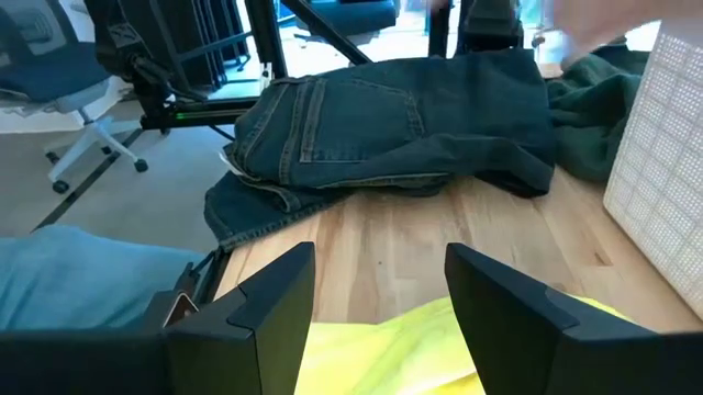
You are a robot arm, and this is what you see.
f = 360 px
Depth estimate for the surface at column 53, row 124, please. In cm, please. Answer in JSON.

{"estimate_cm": 245.5}

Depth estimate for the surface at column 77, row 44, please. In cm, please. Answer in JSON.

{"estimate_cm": 202.0}

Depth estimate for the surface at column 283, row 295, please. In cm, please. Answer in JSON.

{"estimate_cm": 7.1}

